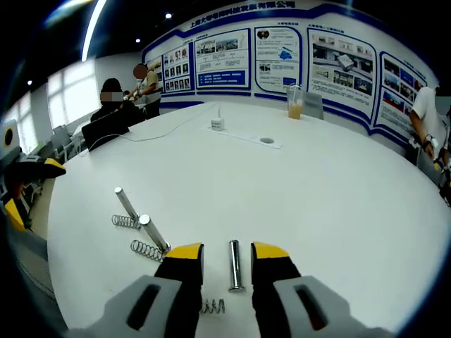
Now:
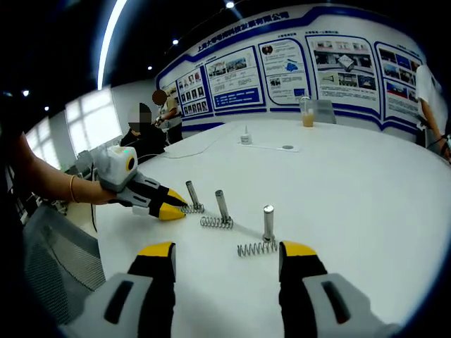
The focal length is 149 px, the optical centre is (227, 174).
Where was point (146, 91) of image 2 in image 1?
[130, 64]
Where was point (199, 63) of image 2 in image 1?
[189, 40]
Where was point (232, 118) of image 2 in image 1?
[212, 99]
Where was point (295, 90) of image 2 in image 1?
[285, 79]
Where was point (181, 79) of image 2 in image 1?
[167, 54]
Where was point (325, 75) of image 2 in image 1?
[320, 70]
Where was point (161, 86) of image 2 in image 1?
[147, 60]
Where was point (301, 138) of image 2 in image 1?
[284, 131]
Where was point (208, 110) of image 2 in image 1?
[190, 88]
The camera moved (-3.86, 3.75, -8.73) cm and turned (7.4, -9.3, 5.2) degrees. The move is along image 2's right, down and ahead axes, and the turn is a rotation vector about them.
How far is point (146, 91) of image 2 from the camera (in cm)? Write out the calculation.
In image 1: (130, 64)
Lens distortion: too large to triangulate
Depth by eye ≈ 376.2 cm
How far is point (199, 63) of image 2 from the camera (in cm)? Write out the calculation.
In image 1: (189, 40)
Lens distortion: too large to triangulate
Depth by eye ≈ 245.8 cm
